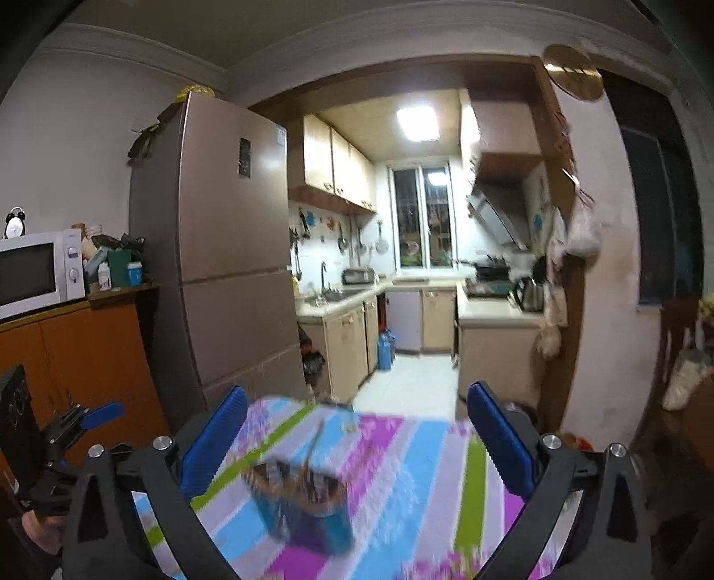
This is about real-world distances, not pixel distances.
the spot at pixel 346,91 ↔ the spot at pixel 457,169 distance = 86 in
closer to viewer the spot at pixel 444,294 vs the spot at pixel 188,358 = the spot at pixel 188,358
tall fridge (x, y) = 223,250
